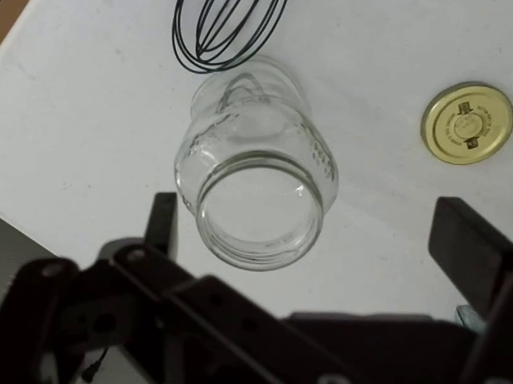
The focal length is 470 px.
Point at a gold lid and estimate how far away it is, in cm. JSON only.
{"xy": [468, 124], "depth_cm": 35.7}
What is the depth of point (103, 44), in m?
0.36
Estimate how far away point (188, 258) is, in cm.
43.7
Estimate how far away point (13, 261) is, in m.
0.93
